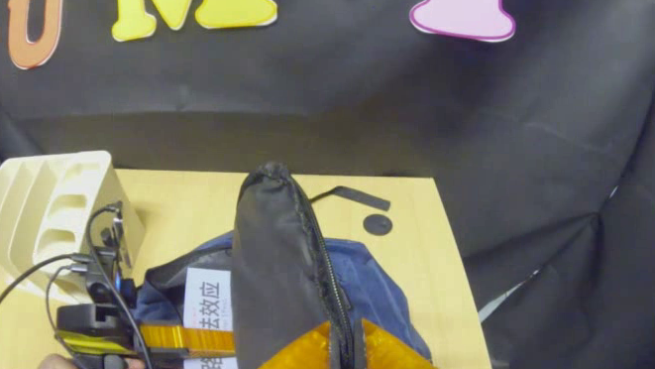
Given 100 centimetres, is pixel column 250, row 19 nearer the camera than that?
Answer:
Yes.
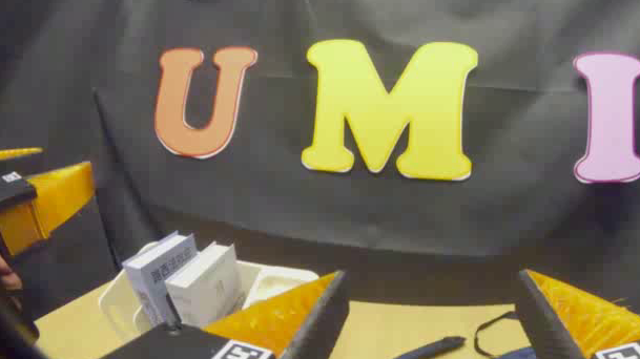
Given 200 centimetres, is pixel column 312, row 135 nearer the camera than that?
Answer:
Yes.
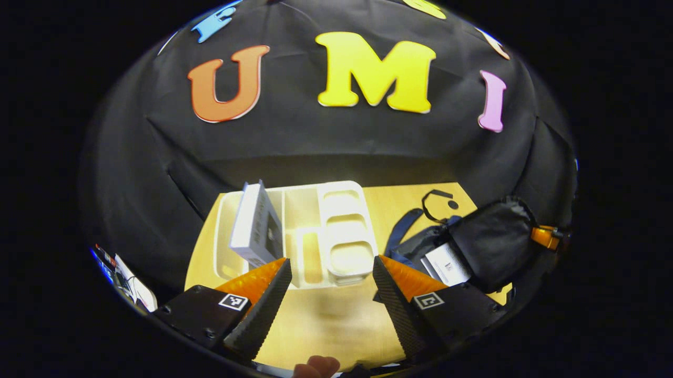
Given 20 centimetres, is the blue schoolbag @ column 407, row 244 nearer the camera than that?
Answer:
No.
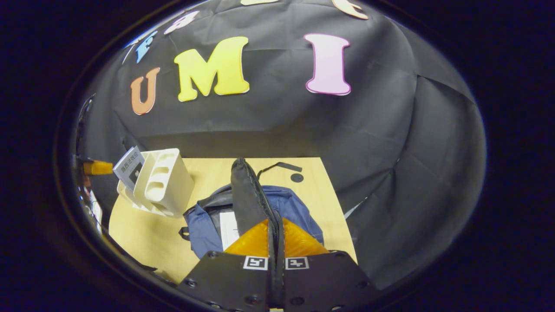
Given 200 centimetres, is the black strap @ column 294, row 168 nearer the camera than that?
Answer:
Yes.
